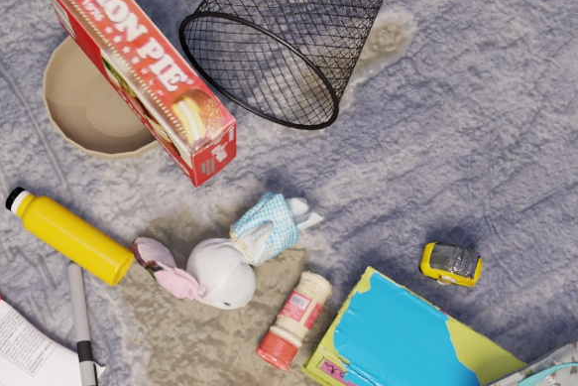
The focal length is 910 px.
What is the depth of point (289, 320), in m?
0.959
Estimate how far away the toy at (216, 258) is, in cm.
97.6
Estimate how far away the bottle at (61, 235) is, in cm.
98.1
